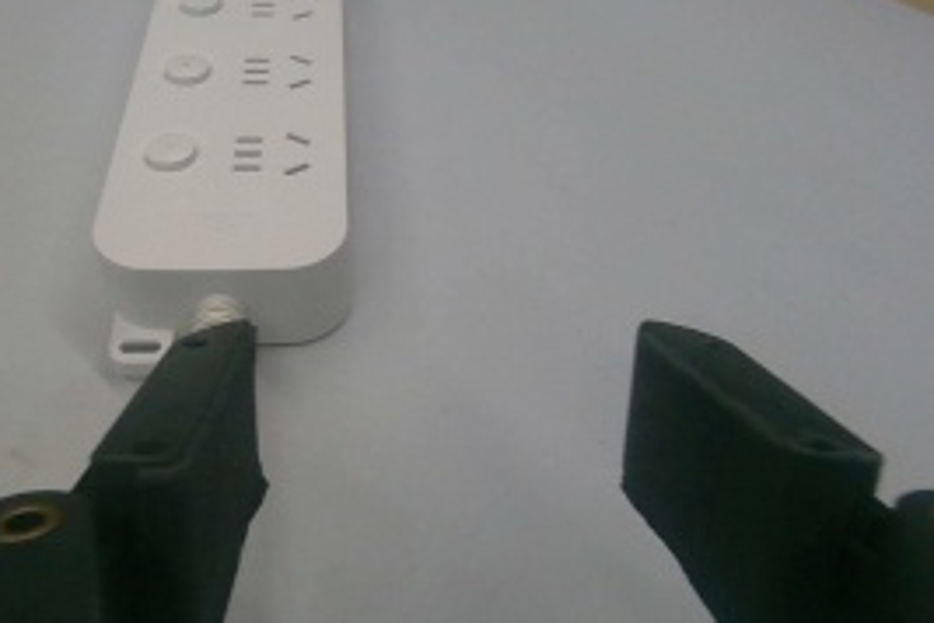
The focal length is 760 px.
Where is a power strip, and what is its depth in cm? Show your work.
Location: (222, 215)
Edges: (118, 146), (346, 141)
Apparent size = sqrt((346 - 118)**2 + (146 - 141)**2) = 228 px
True size ~ 6.6 cm
Depth = focal length * true size / apparent size = 760 * 6.6 / 228 = 22.0 cm
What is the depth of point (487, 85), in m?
0.303
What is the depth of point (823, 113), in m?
0.305
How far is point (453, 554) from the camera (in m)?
0.180
